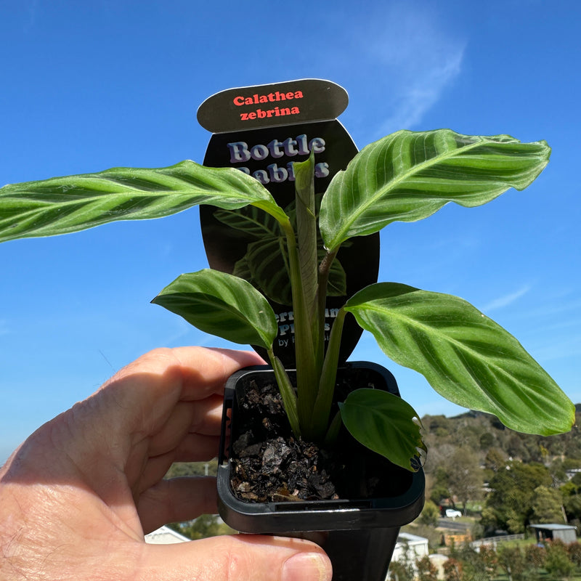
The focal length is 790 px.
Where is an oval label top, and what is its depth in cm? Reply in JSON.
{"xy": [271, 104], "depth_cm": 29.1}
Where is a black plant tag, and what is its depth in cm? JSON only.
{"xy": [274, 171], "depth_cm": 29.3}
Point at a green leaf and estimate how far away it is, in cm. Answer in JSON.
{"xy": [424, 179], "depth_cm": 26.5}
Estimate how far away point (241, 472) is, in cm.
27.2
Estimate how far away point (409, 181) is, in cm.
26.6
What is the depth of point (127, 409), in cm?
30.3
